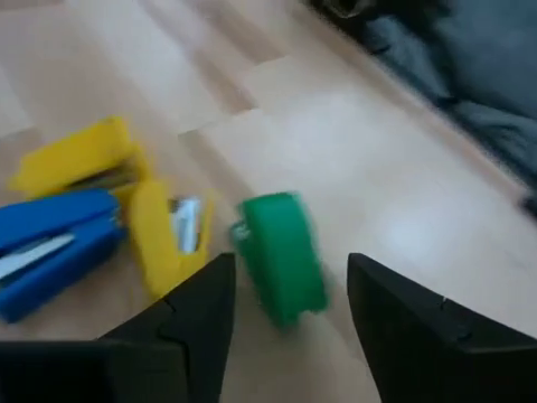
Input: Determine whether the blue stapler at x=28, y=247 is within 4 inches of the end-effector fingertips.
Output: Yes.
